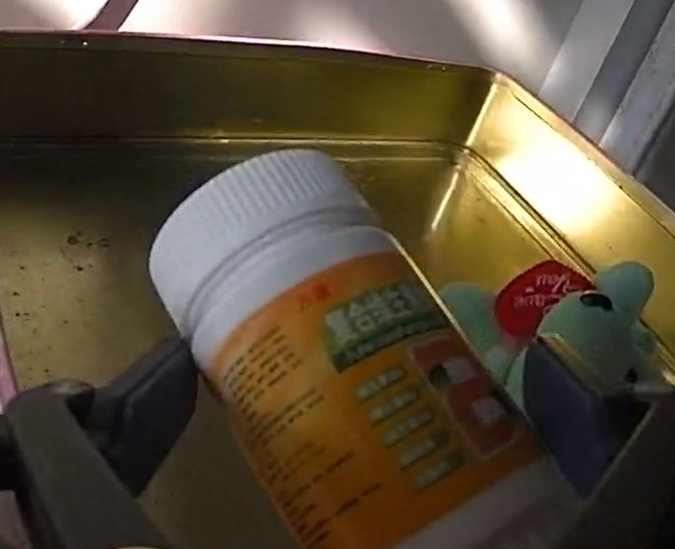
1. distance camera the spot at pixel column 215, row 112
Approximately 372 mm.
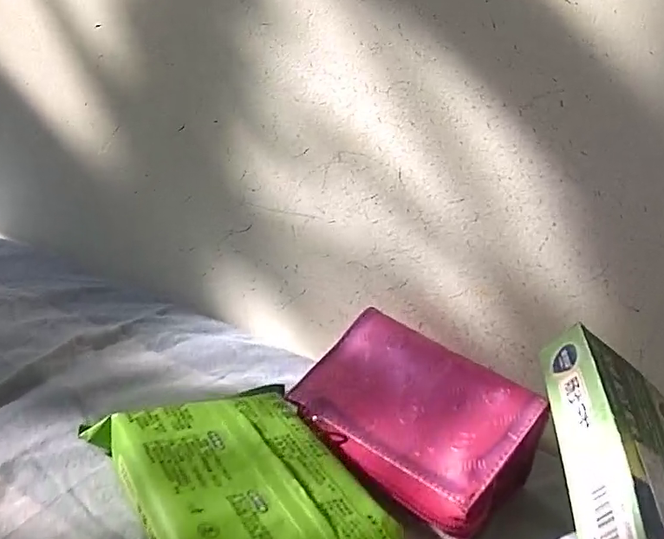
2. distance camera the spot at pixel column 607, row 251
Approximately 277 mm.
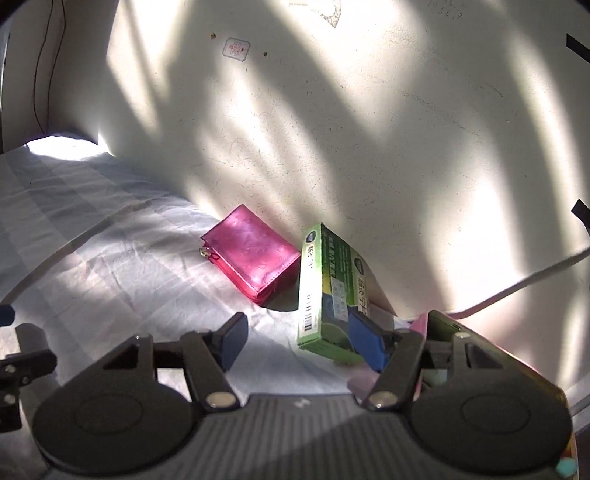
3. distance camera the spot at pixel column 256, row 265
Approximately 260 mm.
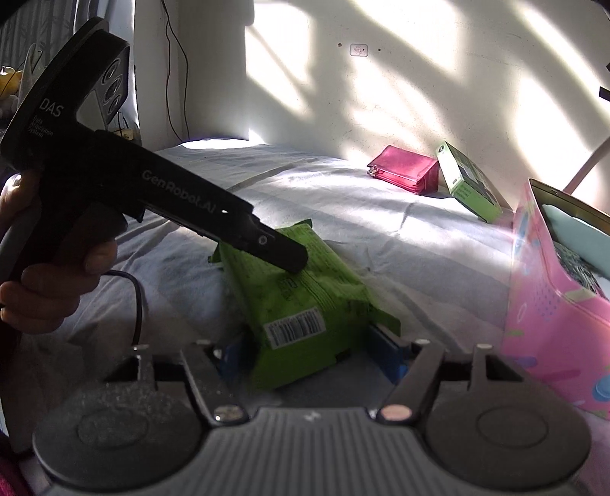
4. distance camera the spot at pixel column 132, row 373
Approximately 70 mm.
